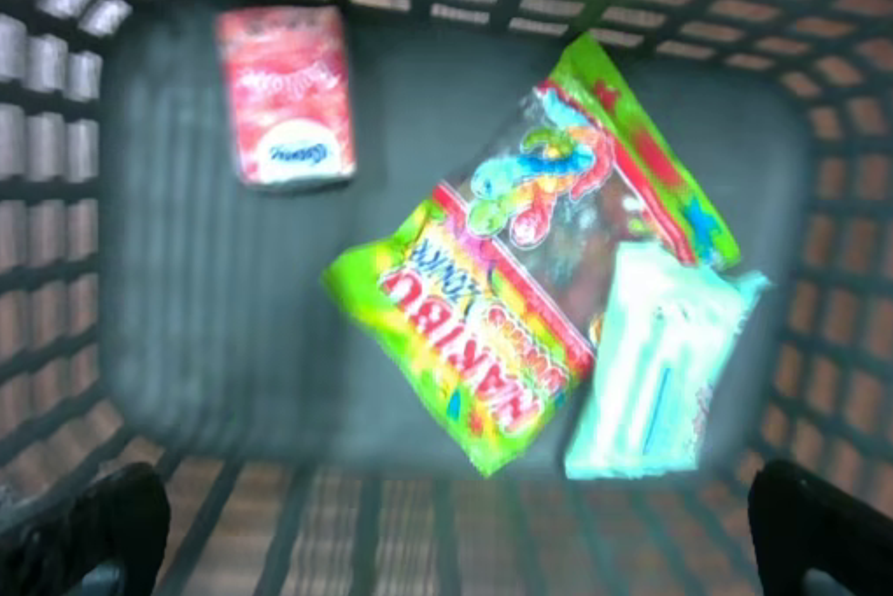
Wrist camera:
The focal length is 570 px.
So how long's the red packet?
Approx. 3.0 inches
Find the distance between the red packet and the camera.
Approx. 9.7 inches
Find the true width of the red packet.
Approx. 2.1 inches
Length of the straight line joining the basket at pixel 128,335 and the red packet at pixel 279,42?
Approx. 6.5 inches
